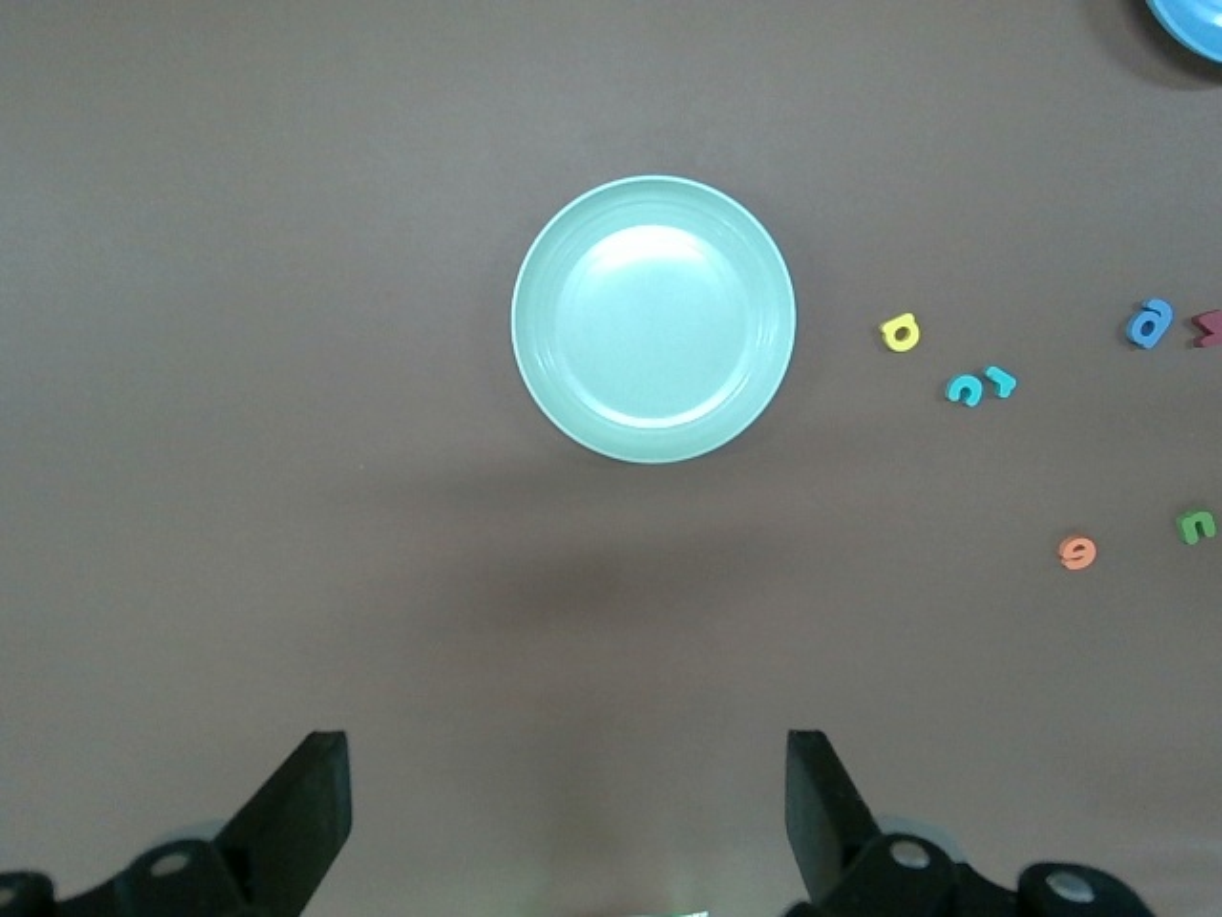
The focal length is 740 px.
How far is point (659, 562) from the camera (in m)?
0.581
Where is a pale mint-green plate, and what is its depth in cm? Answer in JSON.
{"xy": [655, 319], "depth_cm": 53.3}
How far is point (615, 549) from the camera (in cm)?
57.8
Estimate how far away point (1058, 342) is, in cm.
54.8
